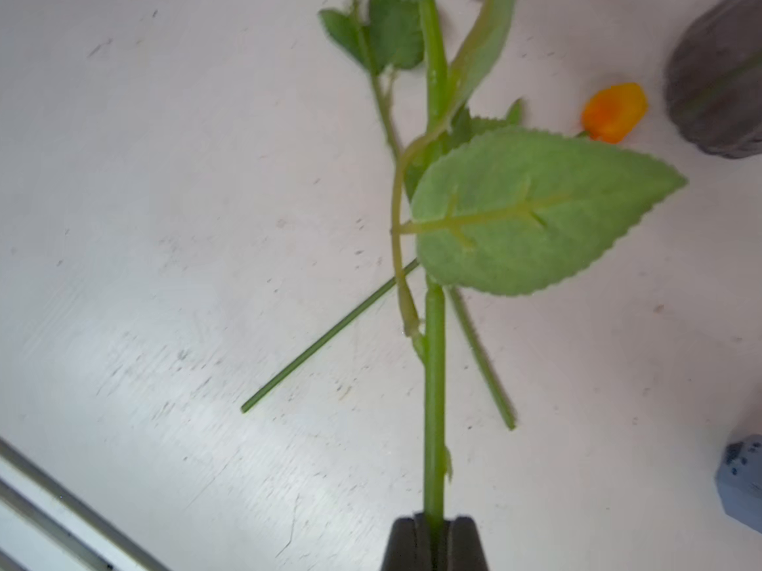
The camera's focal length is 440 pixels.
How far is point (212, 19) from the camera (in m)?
0.307
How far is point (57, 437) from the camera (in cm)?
27.8
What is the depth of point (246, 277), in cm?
29.6
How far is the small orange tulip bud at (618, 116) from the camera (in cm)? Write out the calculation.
Actual size ≈ 3.5 cm
Opposite edges: (594, 94), (633, 129)
Size in the image = √((633 − 594)² + (129 − 94)²) = 52 px
Depth = focal length × actual size ÷ size in the image = 440 × 3.5 ÷ 52 = 29.6 cm
